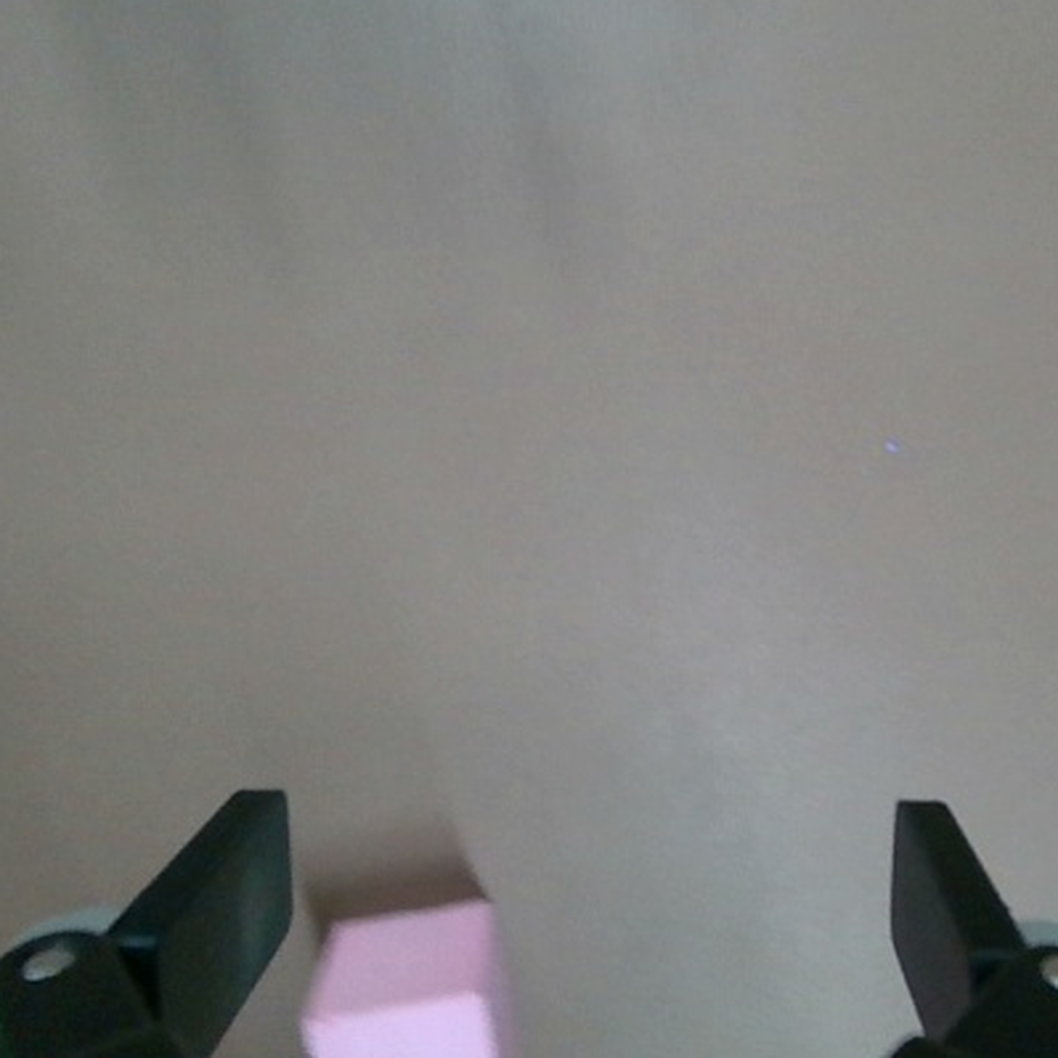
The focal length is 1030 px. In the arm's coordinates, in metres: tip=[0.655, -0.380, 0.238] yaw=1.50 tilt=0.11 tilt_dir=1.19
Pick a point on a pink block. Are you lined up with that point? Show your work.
Pink block: pixel (404, 1011)
Where the gripper would land: (567, 550)
Gap right in the picture ≈ -0.063 m
Gap up in the picture ≈ -0.149 m
Picture right, in the arm's axes = (cos(yaw), sin(yaw)) = (cos(1.50), sin(1.50)) = (0.071, 0.997)
Picture up, in the arm's axes = (-sin(yaw), cos(yaw)) = (-0.997, 0.071)
Move = gap right × picture right + gap up × picture up = -0.063 × (0.071, 0.997) + (-0.149) × (-0.997, 0.071) = (0.144, -0.073) m
Target = tip + move = (0.655, -0.380) + (0.144, -0.073) = (0.799, -0.453) m
Length of the move = √(0.144² + (-0.073)²) = 0.161 m
Lined up (within 0.02 m)? 0.161 ≥ 0.02, so no
